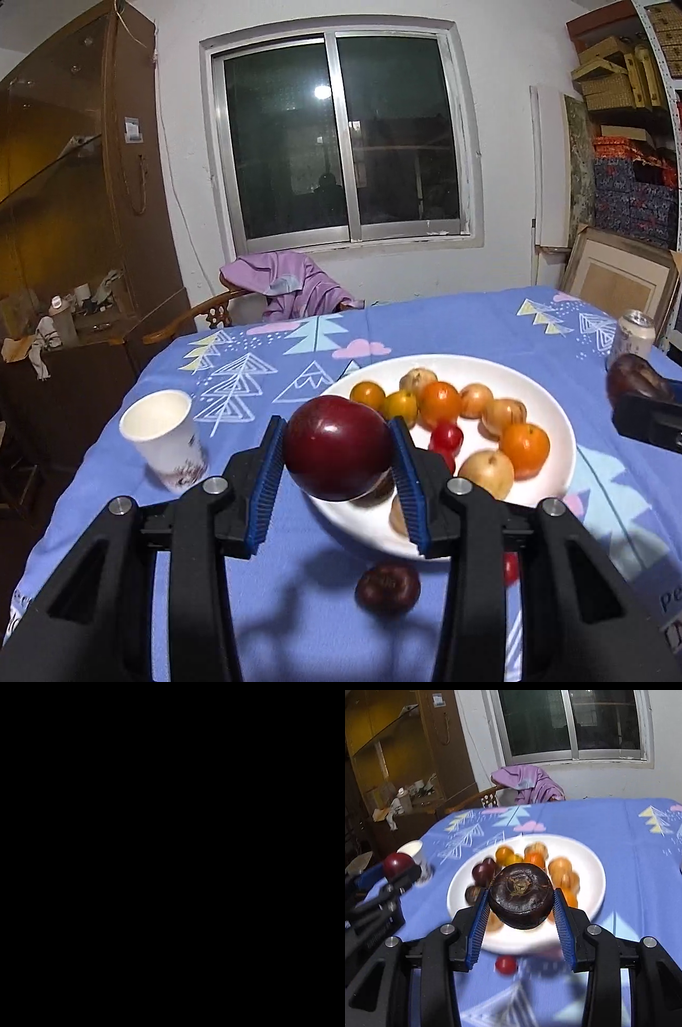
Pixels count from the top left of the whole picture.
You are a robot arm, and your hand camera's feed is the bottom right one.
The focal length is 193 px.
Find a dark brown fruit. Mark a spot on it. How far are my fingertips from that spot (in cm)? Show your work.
Where the fingertips would meet: at (523, 897), depth ≈ 12.9 cm
Dark brown fruit: at (521, 899), depth ≈ 10.8 cm
Forward = object depth - fingertip depth = 10.8 - 12.9 = -2.1 cm
Right of the fingertips ≈ -0.2 cm
Down from the fingertips ≈ -0.5 cm
Total distance = sqrt(forward^2 + right^2 + down^2) = sqrt((-2.1)^2 + (-0.2)^2 + (-0.5)^2) = 2.2 cm
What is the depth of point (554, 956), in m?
0.216
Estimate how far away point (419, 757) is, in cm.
138.8
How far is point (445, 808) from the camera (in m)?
1.163
